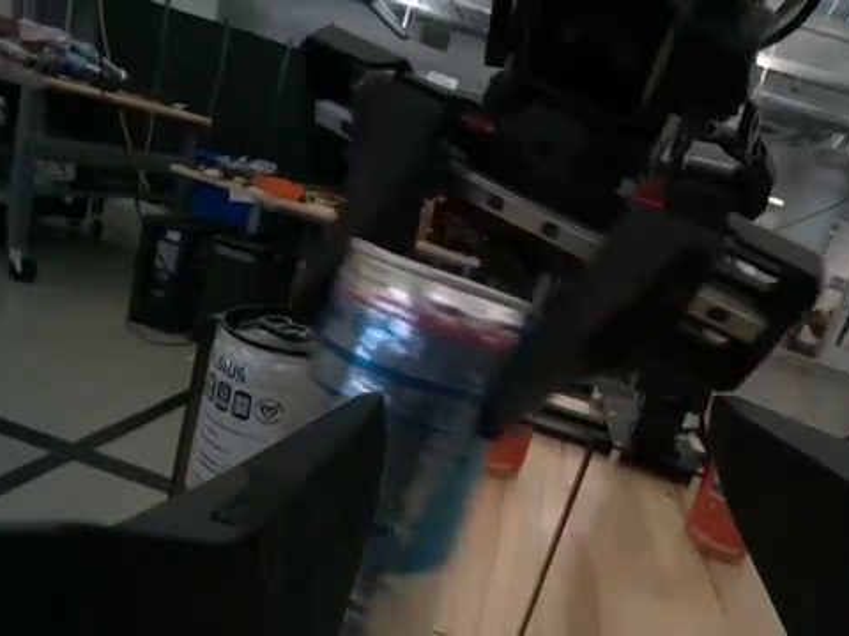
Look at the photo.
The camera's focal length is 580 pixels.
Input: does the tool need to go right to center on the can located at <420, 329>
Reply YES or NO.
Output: NO
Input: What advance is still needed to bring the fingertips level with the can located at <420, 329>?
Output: 17 millimeters
